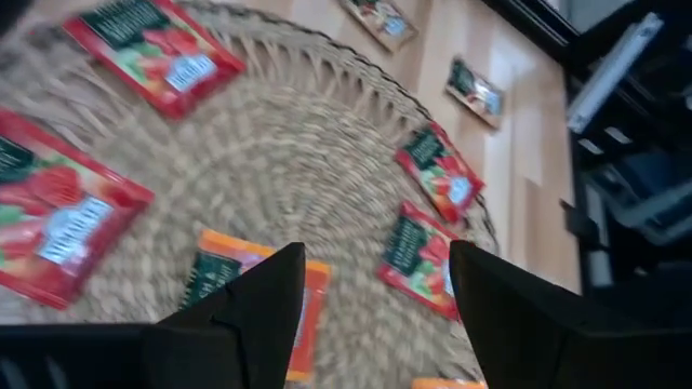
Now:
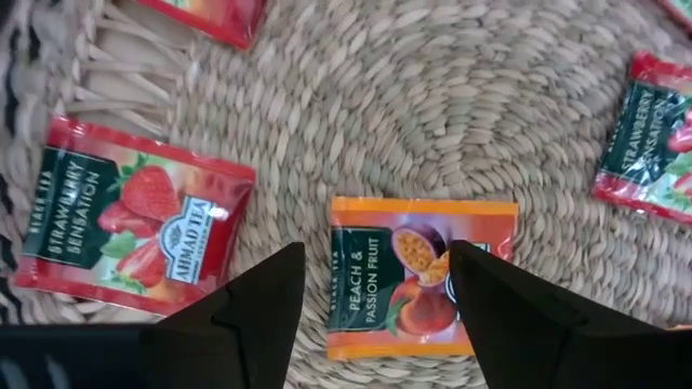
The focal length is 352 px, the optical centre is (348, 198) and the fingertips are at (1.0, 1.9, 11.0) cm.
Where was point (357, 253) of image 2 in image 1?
[212, 274]
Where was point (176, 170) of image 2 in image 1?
[87, 175]
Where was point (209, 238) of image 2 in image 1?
[94, 230]
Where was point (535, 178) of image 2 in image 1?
[344, 256]
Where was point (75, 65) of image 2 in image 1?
[33, 84]
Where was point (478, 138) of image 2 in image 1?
[312, 221]
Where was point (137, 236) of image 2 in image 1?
[25, 212]
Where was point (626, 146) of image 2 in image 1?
[397, 249]
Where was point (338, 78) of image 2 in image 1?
[230, 158]
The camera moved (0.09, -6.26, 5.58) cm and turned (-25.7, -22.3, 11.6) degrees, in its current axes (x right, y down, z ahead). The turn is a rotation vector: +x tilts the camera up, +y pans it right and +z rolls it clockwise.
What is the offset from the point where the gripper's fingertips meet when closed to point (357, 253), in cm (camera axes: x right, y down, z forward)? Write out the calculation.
In image 1: (212, 274)
Lens distortion: small
Corrected for the turn = (212, 274) rotated by (25.7, 22.3, -11.6) degrees = (358, 123)
Parallax in y = 123 - 253 = -130 px
Pixels from centre = 123 - 198 = -75 px
Depth = (focal length × move down - pixels from centre × move ahead) / parallax = (352 × (-6.26) - (-75) × 5.58) / (-130) = (-2203.52 - (-418.5)) / (-130) = -1785.02 / (-130) = 13.7 cm
Right of the camera = (x - centre x) × depth / focal length = (357 - 348) × 13.7 / 352 = 0.4 cm
Down from the camera = (y - centre y) × depth / focal length = (253 - 198) × 13.7 / 352 = 2.1 cm
From the fingertips = (right, down, depth) - fingertips = (0.4, 2.1, 13.7) - (1.0, 1.9, 11.0) = (-0.6, 0.2, 2.7) cm
Would the fingertips close on that exact spot? no
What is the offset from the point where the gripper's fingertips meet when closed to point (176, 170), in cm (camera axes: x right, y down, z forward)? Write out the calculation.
In image 1: (87, 175)
Lens distortion: small
Corrected for the turn = (87, 175) rotated by (25.7, 22.3, -11.6) degrees = (230, 59)
Parallax in y = 59 - 170 = -111 px
Pixels from centre = 59 - 198 = -139 px
Depth = (focal length × move down - pixels from centre × move ahead) / parallax = (352 × (-6.26) - (-139) × 5.58) / (-111) = (-2203.52 - (-775.62)) / (-111) = -1427.9 / (-111) = 12.9 cm
Right of the camera = (x - centre x) × depth / focal length = (176 - 348) × 12.9 / 352 = -6.3 cm
Down from the camera = (y - centre y) × depth / focal length = (170 - 198) × 12.9 / 352 = -1.0 cm
From the fingertips = (right, down, depth) - fingertips = (-6.3, -1.0, 12.9) - (1.0, 1.9, 11.0) = (-7.3, -2.9, 1.9) cm
Would the fingertips close on that exact spot? no
